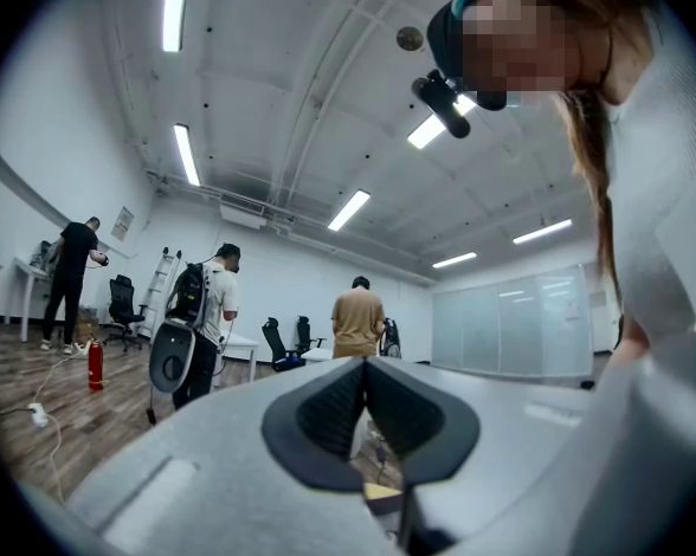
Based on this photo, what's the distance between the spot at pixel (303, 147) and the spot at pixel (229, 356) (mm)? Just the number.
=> 3696
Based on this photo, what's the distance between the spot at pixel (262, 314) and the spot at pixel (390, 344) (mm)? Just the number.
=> 2660
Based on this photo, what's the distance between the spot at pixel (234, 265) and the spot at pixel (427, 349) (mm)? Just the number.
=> 5273
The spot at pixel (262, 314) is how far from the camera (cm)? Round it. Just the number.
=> 319
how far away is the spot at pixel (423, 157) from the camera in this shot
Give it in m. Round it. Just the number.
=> 2.17
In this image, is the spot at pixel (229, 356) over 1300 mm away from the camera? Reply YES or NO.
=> YES
